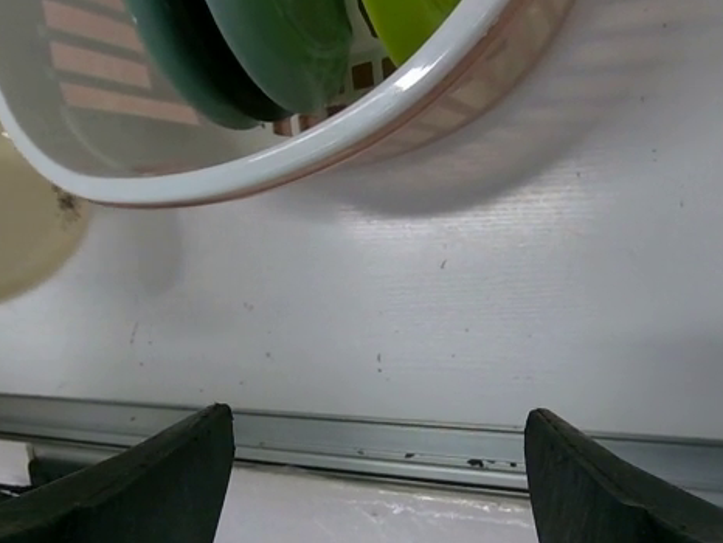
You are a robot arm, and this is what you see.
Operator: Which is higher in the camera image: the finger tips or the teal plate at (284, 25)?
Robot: The teal plate at (284, 25).
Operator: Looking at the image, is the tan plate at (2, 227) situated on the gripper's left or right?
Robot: Left.
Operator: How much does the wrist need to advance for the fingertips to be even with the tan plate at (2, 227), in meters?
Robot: 0.259 meters.
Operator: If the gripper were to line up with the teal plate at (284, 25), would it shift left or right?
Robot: Left.
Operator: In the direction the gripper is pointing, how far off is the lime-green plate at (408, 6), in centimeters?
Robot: 20.1 centimeters.
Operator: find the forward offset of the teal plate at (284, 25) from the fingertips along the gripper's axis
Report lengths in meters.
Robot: 0.226 meters.
